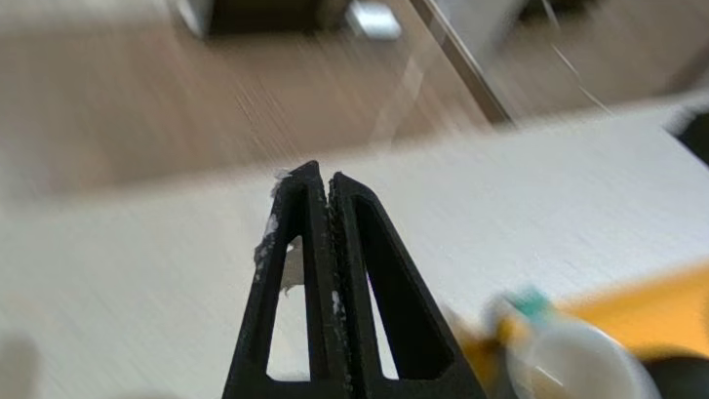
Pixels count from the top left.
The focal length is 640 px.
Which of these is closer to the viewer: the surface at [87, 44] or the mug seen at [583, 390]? Checking the surface at [87, 44] against the mug seen at [583, 390], the one with less depth is the mug seen at [583, 390].
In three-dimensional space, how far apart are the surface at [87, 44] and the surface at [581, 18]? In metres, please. Measured in 3D, the distance from the surface at [87, 44] to the surface at [581, 18] is 1.697 metres.
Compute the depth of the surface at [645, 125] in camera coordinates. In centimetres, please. Seen from the camera, the surface at [645, 125] lies at a depth of 75.2 centimetres.
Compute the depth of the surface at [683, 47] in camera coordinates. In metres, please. The camera is separated from the surface at [683, 47] by 2.486 metres.
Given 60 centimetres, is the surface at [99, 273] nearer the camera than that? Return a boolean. True
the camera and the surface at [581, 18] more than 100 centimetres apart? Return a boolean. True
